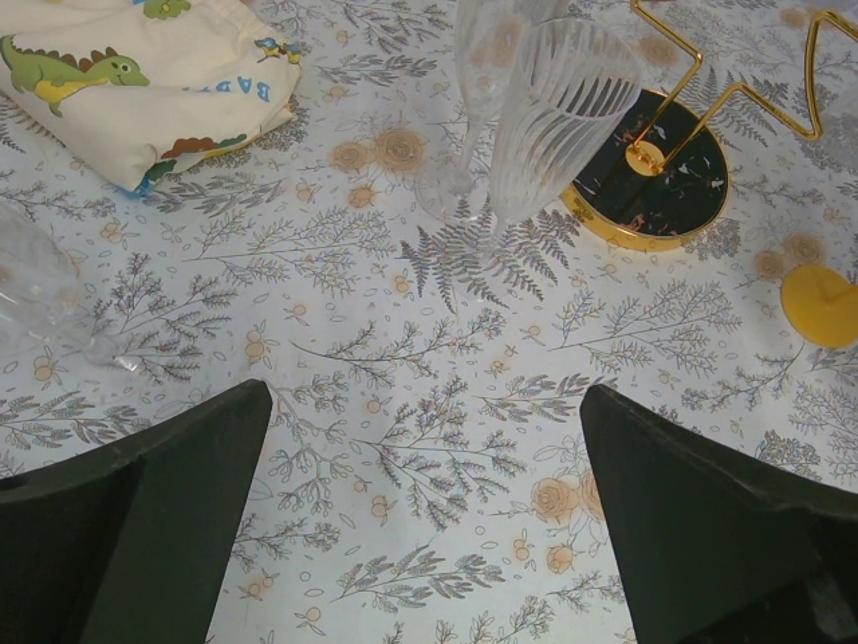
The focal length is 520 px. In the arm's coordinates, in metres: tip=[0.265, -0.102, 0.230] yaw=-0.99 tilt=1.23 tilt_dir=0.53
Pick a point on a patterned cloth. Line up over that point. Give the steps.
Patterned cloth: pixel (424, 509)
Where the gripper would land: (380, 465)
Gap right in the picture ≈ 0.030 m
Gap up in the picture ≈ -0.028 m
Picture right, in the arm's axes = (cos(yaw), sin(yaw)) = (cos(-0.99), sin(-0.99)) = (0.549, -0.836)
Picture up, in the arm's axes = (-sin(yaw), cos(yaw)) = (0.836, 0.549)
Move = gap right × picture right + gap up × picture up = 0.030 × (0.549, -0.836) + (-0.028) × (0.836, 0.549) = (-0.007, -0.040) m
Goal = tip + move = (0.265, -0.102) + (-0.007, -0.040) = (0.258, -0.142) m
Distance to move = √((-0.007)² + (-0.040)²) = 0.041 m
Lined up before the move (within 0.02 m)? 0.041 ≥ 0.02, so no
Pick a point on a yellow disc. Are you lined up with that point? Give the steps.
Yellow disc: pixel (818, 298)
Where the gripper would land: (380, 465)
Gap right in the picture ≈ 0.367 m
Gap up in the picture ≈ 0.140 m
Picture right, in the arm's axes = (cos(yaw), sin(yaw)) = (cos(-0.99), sin(-0.99)) = (0.549, -0.836)
Picture up, in the arm's axes = (-sin(yaw), cos(yaw)) = (0.836, 0.549)
Move = gap right × picture right + gap up × picture up = 0.367 × (0.549, -0.836) + 0.140 × (0.836, 0.549) = (0.319, -0.230) m
Goal = tip + move = (0.265, -0.102) + (0.319, -0.230) = (0.584, -0.332) m
Distance to move = √(0.319² + (-0.230)²) = 0.393 m
Lined up (within 0.02 m)? 0.393 ≥ 0.02, so no
